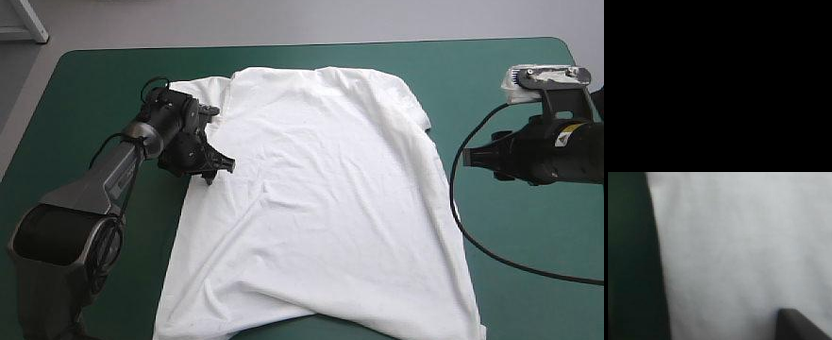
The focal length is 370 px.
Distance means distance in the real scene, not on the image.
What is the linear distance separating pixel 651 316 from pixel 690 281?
0.021 m

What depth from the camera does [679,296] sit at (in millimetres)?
129

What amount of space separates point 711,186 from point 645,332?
0.191ft

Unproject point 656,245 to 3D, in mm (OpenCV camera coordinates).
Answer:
(-22, -3, 126)

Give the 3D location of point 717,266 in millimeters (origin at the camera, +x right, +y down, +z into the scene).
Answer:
(-1, 4, 124)

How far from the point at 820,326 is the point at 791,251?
28 mm

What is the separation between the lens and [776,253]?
12.3 cm

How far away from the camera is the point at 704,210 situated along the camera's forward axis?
119mm

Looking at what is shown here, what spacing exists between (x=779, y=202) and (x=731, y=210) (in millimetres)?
15

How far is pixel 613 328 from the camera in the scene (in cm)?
13.4

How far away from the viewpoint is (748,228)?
12.1 cm

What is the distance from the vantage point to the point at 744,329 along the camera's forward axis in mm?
131

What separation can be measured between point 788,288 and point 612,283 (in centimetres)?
6.1

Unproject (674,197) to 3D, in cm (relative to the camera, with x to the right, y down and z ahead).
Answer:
(-1.5, -1.9, 11.9)

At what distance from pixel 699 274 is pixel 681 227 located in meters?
0.017

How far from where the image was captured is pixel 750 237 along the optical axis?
0.122 metres

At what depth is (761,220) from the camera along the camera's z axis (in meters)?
0.120

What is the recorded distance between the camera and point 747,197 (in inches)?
4.65
